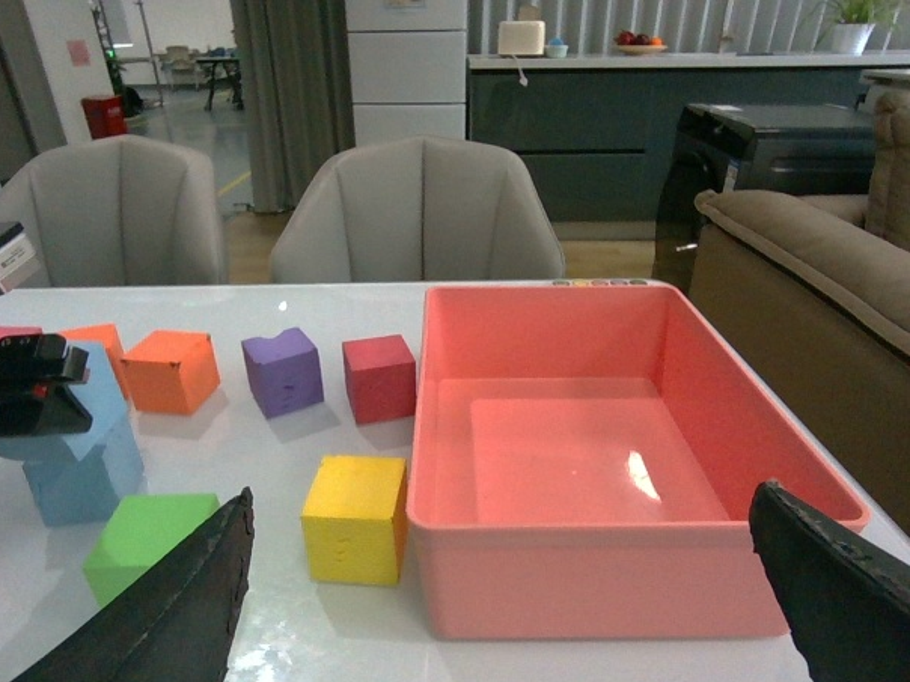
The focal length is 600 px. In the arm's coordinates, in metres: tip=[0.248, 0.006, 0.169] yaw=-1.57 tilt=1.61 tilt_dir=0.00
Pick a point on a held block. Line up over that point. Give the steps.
Held block: pixel (101, 392)
Where the gripper would land: below the picture
Error right in the picture ≈ -0.246 m
Error up in the picture ≈ 0.291 m
Picture right, in the arm's axes = (cos(yaw), sin(yaw)) = (cos(-1.57), sin(-1.57)) = (0.001, -1.000)
Picture up, in the arm's axes = (-sin(yaw), cos(yaw)) = (1.000, 0.001)
Move = error right · picture right + error up · picture up = -0.246 · (0.001, -1.000) + 0.291 · (1.000, 0.001) = (0.291, 0.246) m
New position = tip + move = (0.248, 0.006) + (0.291, 0.246) = (0.539, 0.252) m
Distance to move = √(0.291² + 0.246²) = 0.381 m
Lined up before the move (within 0.02 m)? 0.381 ≥ 0.02, so no
